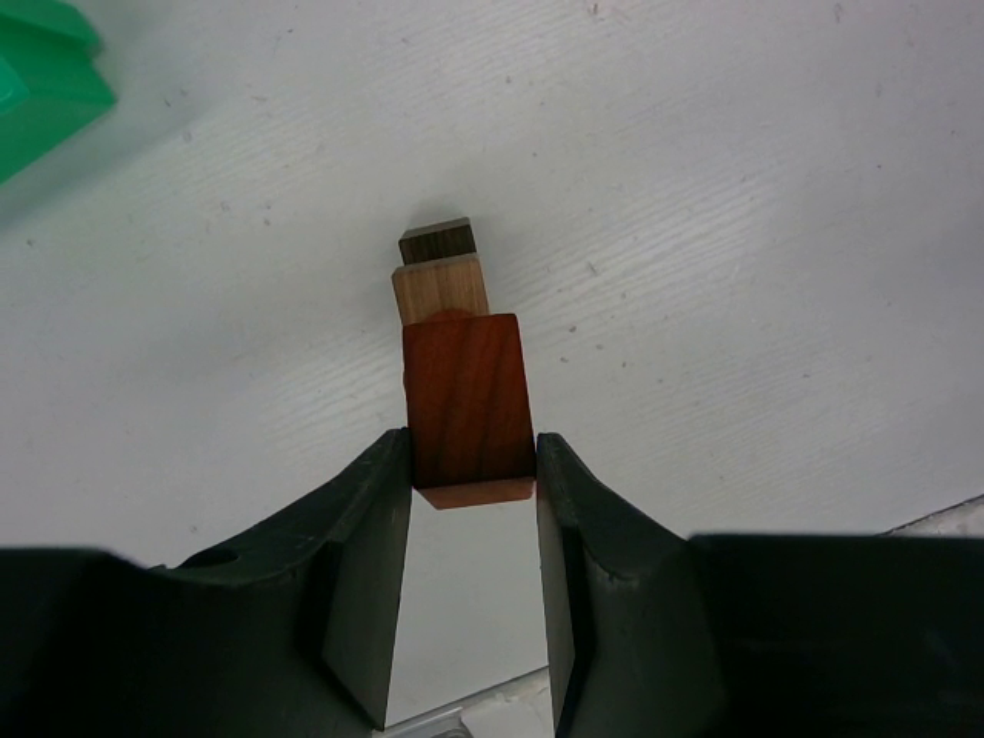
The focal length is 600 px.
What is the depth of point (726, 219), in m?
0.272
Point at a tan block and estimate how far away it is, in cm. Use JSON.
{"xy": [442, 286], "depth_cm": 20.2}
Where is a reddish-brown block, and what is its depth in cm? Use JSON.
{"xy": [469, 403], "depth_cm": 14.8}
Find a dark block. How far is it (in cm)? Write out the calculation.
Pixel: (438, 240)
Opposite edges: (400, 248), (473, 234)
Span in the image = sqrt((473 - 400)^2 + (248 - 234)^2) = 74 px
True span: about 2.9 cm
Distance from the camera = focal length * true span / span in the image = 600 * 2.9 / 74 = 23.5 cm
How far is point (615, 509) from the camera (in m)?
0.093
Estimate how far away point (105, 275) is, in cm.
26.3
